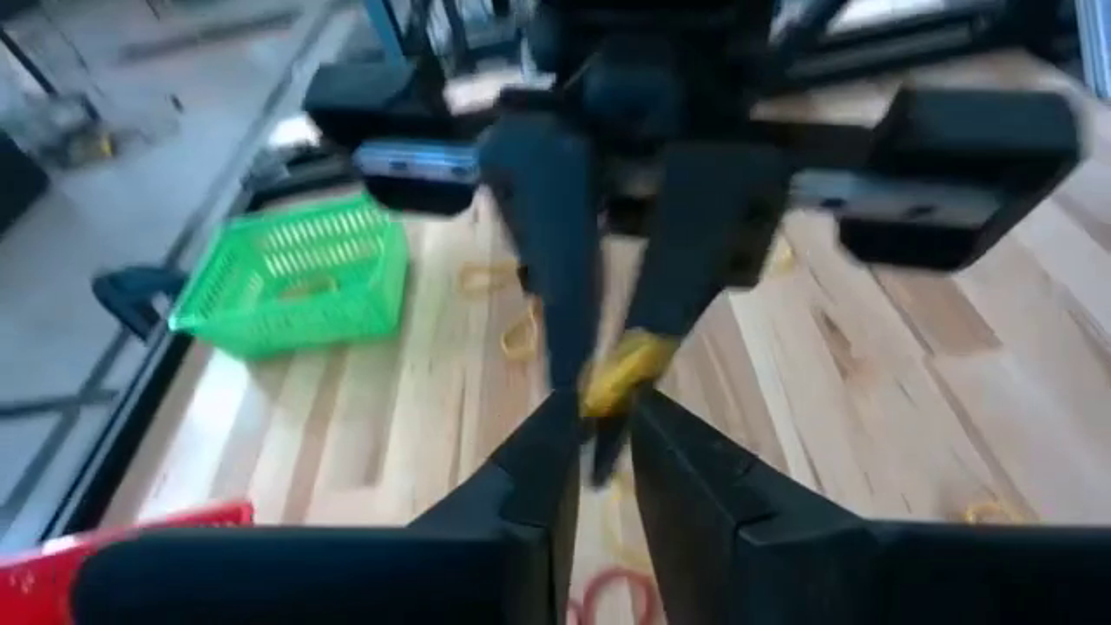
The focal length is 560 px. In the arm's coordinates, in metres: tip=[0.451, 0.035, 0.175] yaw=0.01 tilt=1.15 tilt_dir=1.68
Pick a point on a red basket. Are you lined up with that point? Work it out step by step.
Red basket: at (37, 573)
Where the gripper would land if lowered straight down: (620, 446)
Error right in the image: about -0.302 m
Error up in the image: about 0.041 m (as if seen from straight overhead; perspective puts the point's pixel below the landing spot)
Image right, in the arm's axes = (cos(yaw), sin(yaw)) = (cos(0.01), sin(0.01)) = (1.000, 0.010)
Image up, in the arm's axes = (-sin(yaw), cos(yaw)) = (-0.010, 1.000)
Move = error right * image right + error up * image up = -0.302 * (1.000, 0.010) + 0.041 * (-0.010, 1.000) = (-0.302, 0.038) m
Target = tip + move = (0.451, 0.035) + (-0.302, 0.038) = (0.149, 0.073) m
Distance to move = sqrt((-0.302)^2 + 0.038^2) = 0.304 m
Lined up (within 0.02 m)? 0.304 >= 0.02, so no
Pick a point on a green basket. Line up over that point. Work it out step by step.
Green basket: at (322, 259)
Where the gripper would land if lowered straight down: (620, 446)
Error right in the image: about -0.248 m
Error up in the image: about 0.300 m
Image right, in the arm's axes = (cos(yaw), sin(yaw)) = (cos(0.01), sin(0.01)) = (1.000, 0.010)
Image up, in the arm's axes = (-sin(yaw), cos(yaw)) = (-0.010, 1.000)
Move = error right * image right + error up * image up = -0.248 * (1.000, 0.010) + 0.300 * (-0.010, 1.000) = (-0.251, 0.298) m
Target = tip + move = (0.451, 0.035) + (-0.251, 0.298) = (0.200, 0.333) m
Distance to move = sqrt((-0.251)^2 + 0.298^2) = 0.390 m
Lined up before the move (within 0.02 m)? 0.390 >= 0.02, so no
